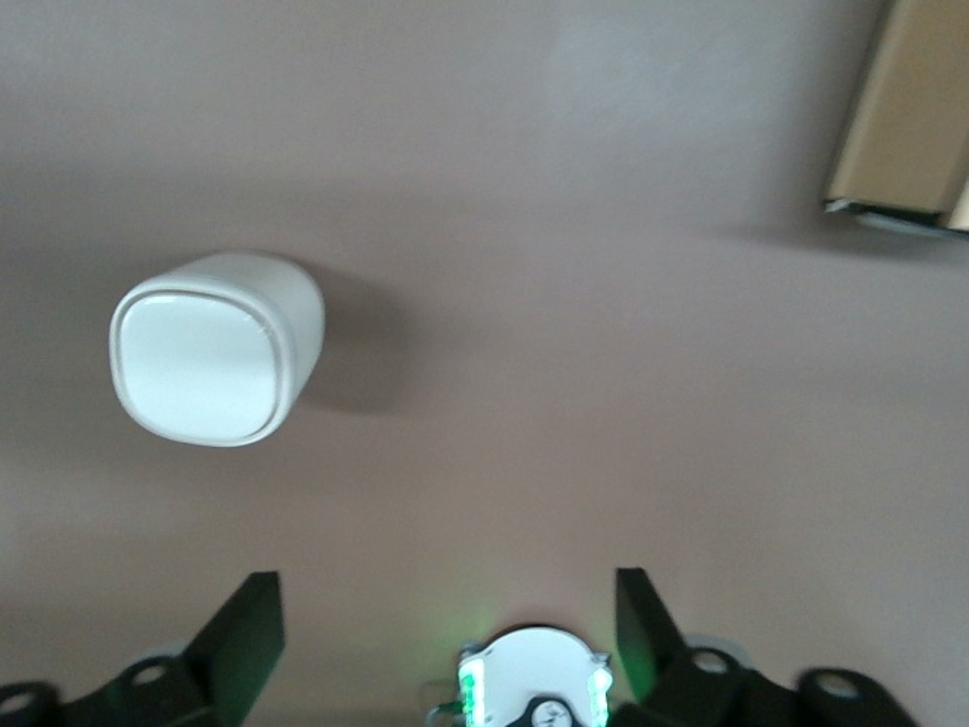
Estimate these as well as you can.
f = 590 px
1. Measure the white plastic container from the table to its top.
roughly 5.5 inches
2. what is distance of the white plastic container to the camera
roughly 16.8 inches
